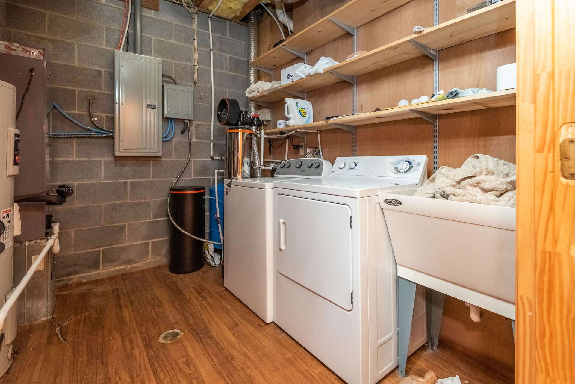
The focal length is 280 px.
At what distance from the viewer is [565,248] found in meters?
0.57

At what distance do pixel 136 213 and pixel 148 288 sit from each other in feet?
2.36

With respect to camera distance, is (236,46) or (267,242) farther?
(236,46)

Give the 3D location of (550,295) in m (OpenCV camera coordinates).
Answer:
(0.55, 0.22, 0.59)

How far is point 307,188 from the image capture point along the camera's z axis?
4.87ft

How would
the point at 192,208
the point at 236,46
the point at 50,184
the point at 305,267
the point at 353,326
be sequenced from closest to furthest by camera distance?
the point at 353,326 → the point at 305,267 → the point at 50,184 → the point at 192,208 → the point at 236,46

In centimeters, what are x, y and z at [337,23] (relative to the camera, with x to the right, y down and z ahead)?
(36, -121, 202)

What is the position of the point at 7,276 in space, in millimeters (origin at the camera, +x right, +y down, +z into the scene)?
(-1351, 409, 1364)

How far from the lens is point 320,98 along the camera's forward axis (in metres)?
2.46

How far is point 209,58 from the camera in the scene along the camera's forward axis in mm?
2941

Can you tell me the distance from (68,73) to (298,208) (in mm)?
2237

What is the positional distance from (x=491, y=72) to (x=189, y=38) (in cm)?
261

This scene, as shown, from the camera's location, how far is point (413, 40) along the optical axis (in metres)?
1.51

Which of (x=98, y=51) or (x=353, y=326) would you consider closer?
(x=353, y=326)

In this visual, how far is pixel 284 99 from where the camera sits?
2900 mm

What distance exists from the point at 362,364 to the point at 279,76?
2.64 meters

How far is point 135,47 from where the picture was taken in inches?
98.2

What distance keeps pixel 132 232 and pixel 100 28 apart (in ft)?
5.85

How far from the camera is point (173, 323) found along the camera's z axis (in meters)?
1.85

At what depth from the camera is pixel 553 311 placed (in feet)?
1.93

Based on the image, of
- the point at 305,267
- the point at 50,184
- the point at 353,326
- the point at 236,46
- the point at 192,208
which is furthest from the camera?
the point at 236,46

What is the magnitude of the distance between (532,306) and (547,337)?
0.06 metres

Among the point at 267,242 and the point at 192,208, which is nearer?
the point at 267,242
